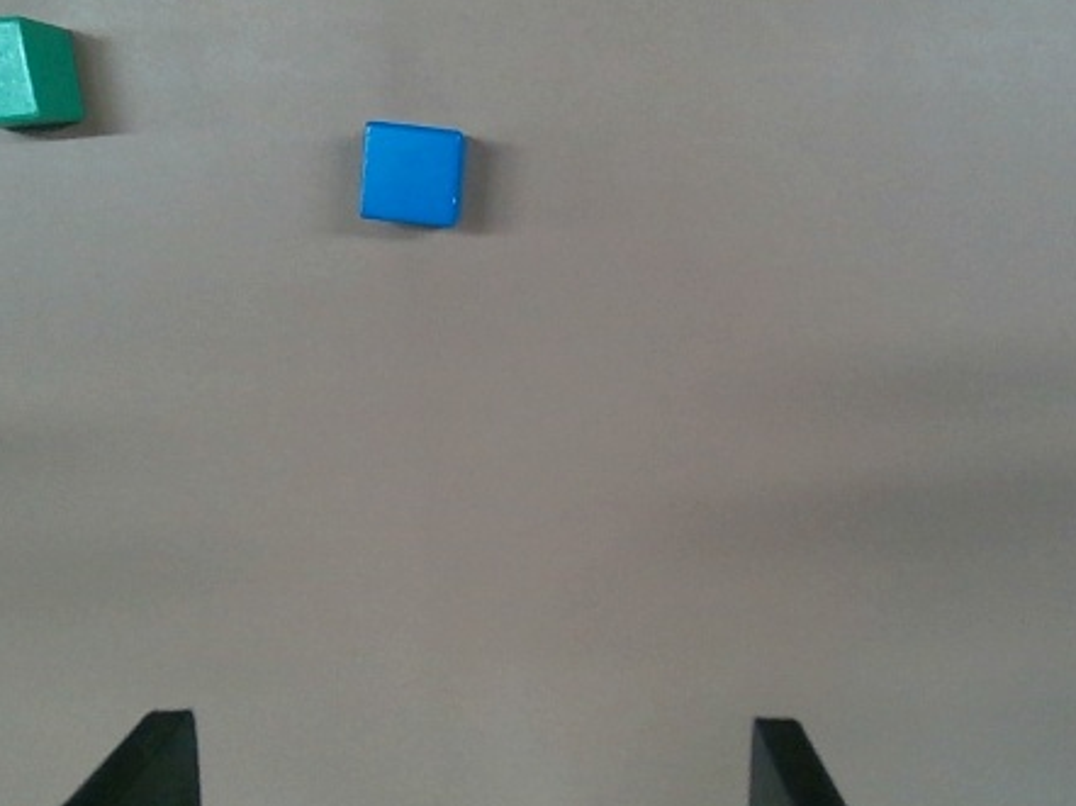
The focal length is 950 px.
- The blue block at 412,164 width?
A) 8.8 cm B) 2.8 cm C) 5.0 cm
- C) 5.0 cm
